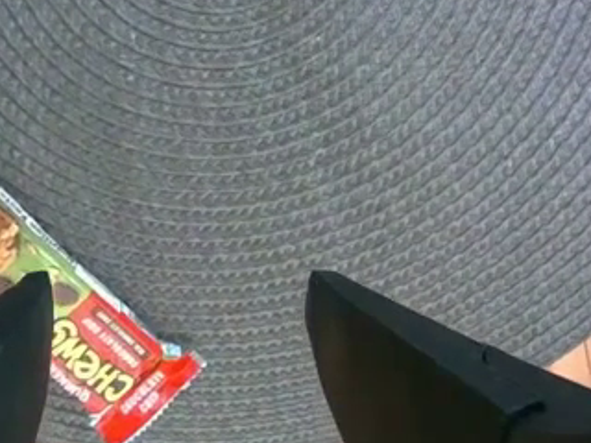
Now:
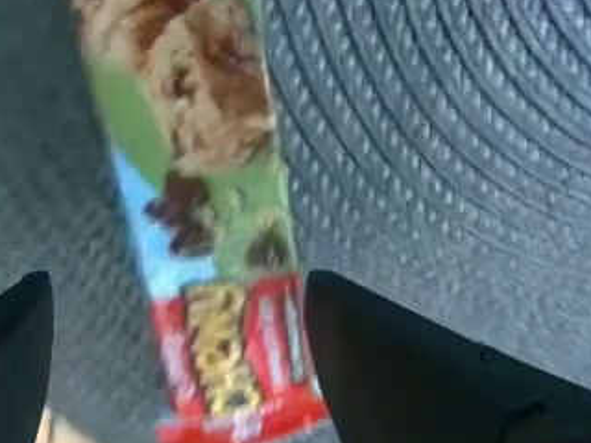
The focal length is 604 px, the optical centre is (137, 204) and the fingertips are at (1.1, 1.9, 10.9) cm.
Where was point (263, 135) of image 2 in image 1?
[14, 238]
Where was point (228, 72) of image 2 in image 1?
out of view
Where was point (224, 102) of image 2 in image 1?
out of view
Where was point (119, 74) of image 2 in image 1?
out of view
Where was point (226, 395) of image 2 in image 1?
[109, 386]
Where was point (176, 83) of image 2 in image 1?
out of view
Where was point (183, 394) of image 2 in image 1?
[83, 397]
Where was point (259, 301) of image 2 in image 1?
[84, 323]
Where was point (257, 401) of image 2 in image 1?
[131, 380]
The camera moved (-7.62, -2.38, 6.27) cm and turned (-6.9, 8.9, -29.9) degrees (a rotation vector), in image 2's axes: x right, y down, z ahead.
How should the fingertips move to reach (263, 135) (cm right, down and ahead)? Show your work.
In image 1: (14, 238)
Lens distortion: small
Without the rotation = (14, 238) rotated by (6.9, -8.9, 29.9) degrees = (-66, 74)
Shift in x = -66 - 263 = -329 px
Pixels from centre = -66 - 137 = -203 px
Depth = (focal length * move right - pixels from centre * move ahead) / shift = (604 * (-7.62) - (-203) * 6.27) / (-329) = (-4602.48 - (-1272.81)) / (-329) = -3329.67 / (-329) = 10.1 cm
Right of the camera = (x - centre x) * depth / focal length = (263 - 137) * 10.1 / 604 = 2.1 cm
Down from the camera = (y - centre y) * depth / focal length = (135 - 204) * 10.1 / 604 = -1.2 cm
From the fingertips = (right, down, depth) - fingertips = (2.1, -1.2, 10.1) - (1.1, 1.9, 10.9) = (1.0, -3.1, -0.8) cm
Would closing now pinch that exact spot? no
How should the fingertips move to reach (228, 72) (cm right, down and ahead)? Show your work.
In image 1: out of view, so can't triangulate
Depth ≈ 9.7 cm
Right of the camera = (x - centre x) * depth / focal length = (228 - 137) * 9.7 / 604 = 1.5 cm
Down from the camera = (y - centre y) * depth / focal length = (72 - 204) * 9.7 / 604 = -2.1 cm
From the fingertips = (right, down, depth) - fingertips = (1.5, -2.1, 9.7) - (1.1, 1.9, 10.9) = (0.4, -4.0, -1.2) cm
Would closing now pinch that exact spot? no
